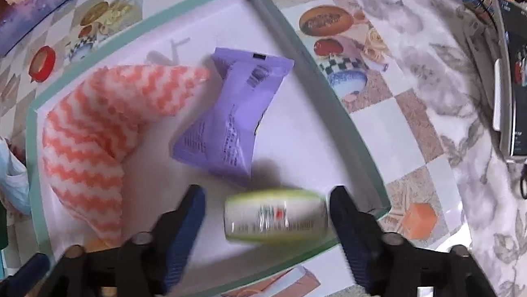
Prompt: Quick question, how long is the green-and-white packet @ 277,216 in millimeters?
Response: 48

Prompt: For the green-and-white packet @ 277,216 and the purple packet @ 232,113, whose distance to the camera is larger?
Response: purple packet

